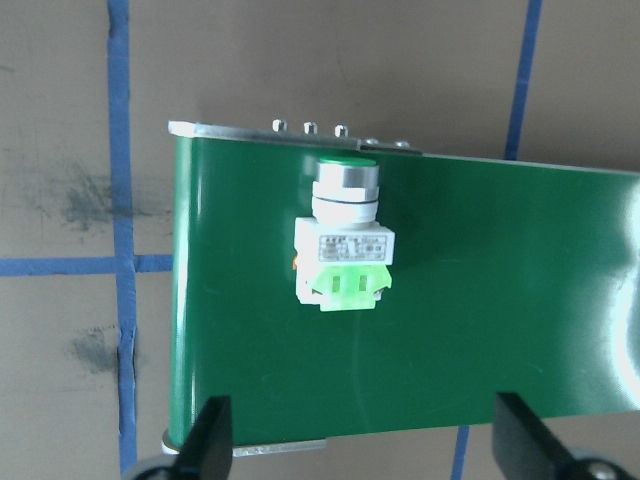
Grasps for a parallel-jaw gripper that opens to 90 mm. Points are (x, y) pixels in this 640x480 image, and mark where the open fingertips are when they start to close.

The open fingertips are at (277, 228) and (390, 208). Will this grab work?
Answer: Yes

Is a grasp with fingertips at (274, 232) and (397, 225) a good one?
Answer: Yes

